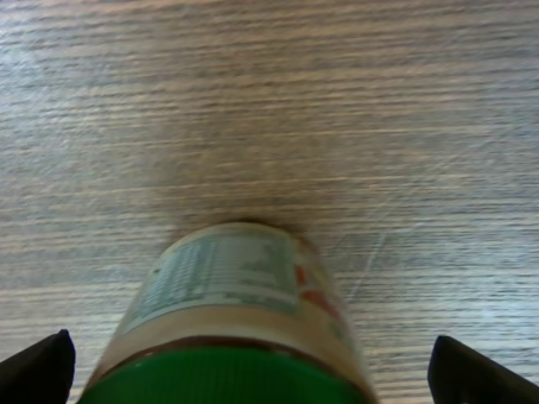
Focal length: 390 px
### If the camera focused exactly on the printed nutrition label near <229, 267>, would the green lid near <201, 386> be blurred because it lies behind the focus or in front of the focus?
in front of the focus

### To touch the green lid near <201, 386>, would the camera have to travel farther than the printed nutrition label near <229, 267> is from it?
no

